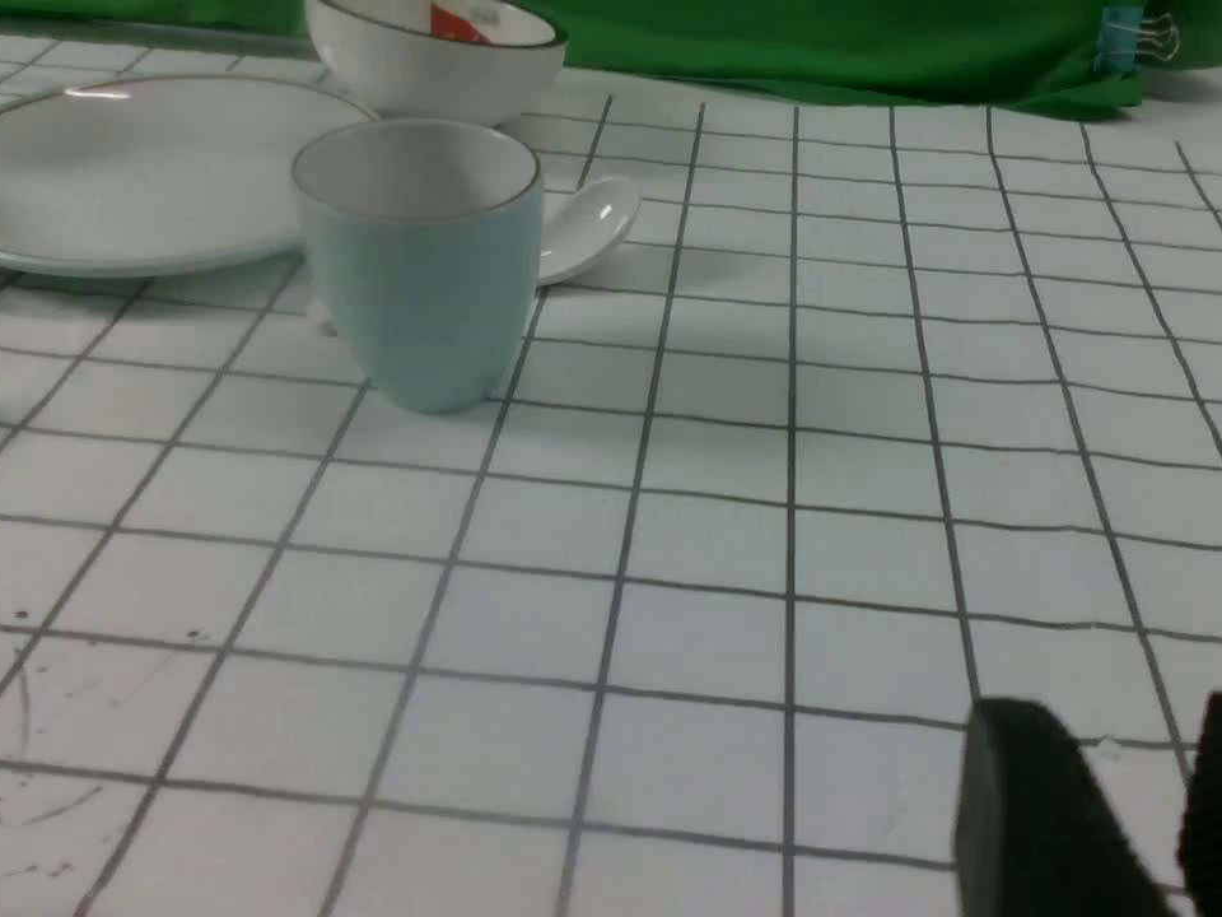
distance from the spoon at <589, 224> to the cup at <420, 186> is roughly 8.5 cm
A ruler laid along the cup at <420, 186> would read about 9.6 cm.
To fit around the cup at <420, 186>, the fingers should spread 6.8 cm.
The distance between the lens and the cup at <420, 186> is 38.1 cm.
